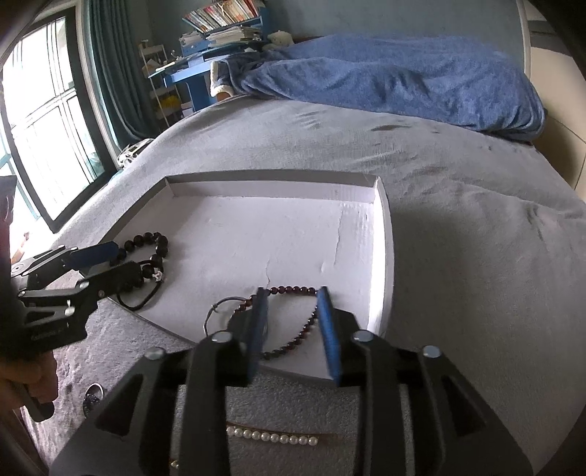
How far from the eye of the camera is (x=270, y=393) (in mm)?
118

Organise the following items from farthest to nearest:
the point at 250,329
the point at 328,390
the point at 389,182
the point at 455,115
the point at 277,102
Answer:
the point at 277,102, the point at 455,115, the point at 389,182, the point at 328,390, the point at 250,329

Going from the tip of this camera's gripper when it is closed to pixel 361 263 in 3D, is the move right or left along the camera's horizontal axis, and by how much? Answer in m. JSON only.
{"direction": "right", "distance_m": 0.058}

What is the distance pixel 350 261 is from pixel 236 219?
0.428 feet

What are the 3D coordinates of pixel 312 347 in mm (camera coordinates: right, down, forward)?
(14, 71, 137)

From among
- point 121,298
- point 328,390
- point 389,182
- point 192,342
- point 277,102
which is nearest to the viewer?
point 328,390

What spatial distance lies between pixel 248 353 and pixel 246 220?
0.183 m

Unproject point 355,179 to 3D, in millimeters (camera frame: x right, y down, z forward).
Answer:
(66, -62, 219)

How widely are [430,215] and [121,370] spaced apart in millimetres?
341

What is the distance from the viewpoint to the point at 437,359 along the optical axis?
0.060 m

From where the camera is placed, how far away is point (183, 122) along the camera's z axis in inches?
23.16

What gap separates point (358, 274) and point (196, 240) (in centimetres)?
16.8

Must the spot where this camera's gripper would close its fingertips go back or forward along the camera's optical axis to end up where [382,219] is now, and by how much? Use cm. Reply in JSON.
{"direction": "forward", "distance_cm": 4.1}

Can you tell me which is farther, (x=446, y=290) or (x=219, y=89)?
(x=219, y=89)

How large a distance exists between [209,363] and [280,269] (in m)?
0.127

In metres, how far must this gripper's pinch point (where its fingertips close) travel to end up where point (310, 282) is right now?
0.048

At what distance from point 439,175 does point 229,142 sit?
0.415 m

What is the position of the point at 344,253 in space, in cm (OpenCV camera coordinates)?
(4.6, 1.2, 19.0)

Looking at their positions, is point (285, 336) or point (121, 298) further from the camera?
point (121, 298)

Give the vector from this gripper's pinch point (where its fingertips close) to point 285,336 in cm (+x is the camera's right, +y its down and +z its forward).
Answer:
(-0.5, 2.9, 1.6)

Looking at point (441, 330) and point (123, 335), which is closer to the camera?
point (441, 330)

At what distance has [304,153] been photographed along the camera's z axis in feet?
1.179

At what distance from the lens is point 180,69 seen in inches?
43.85

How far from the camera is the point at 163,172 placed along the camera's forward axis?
39.4 centimetres

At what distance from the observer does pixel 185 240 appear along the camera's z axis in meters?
0.231

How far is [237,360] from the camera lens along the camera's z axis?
0.068 m

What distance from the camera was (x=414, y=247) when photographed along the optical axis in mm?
189
